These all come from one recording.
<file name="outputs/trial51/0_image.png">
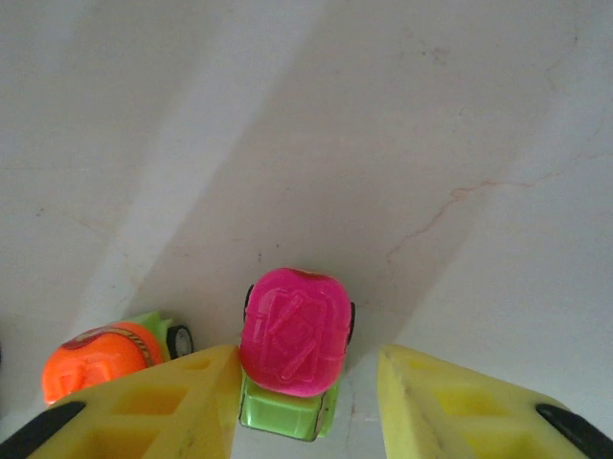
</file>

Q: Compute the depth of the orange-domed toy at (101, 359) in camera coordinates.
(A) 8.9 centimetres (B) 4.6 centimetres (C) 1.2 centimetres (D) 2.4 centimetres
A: (A) 8.9 centimetres
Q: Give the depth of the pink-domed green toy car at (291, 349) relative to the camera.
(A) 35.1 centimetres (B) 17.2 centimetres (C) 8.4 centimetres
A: (C) 8.4 centimetres
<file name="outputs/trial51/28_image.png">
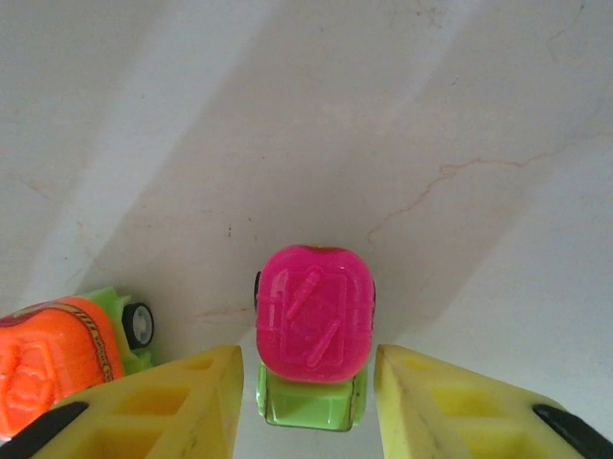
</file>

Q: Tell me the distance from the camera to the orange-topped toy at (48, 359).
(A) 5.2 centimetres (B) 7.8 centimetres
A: (B) 7.8 centimetres
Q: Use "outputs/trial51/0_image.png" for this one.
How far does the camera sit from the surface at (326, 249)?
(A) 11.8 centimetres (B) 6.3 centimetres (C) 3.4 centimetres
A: (A) 11.8 centimetres
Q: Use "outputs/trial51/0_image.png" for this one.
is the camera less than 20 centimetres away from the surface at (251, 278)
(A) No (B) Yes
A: (B) Yes
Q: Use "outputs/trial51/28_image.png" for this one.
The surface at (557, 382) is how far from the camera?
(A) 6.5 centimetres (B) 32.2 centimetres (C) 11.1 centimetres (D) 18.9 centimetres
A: (C) 11.1 centimetres
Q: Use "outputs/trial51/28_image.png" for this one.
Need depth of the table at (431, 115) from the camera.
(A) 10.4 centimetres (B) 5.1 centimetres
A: (A) 10.4 centimetres
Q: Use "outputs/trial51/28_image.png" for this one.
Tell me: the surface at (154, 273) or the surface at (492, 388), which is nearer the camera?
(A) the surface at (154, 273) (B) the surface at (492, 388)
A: (B) the surface at (492, 388)
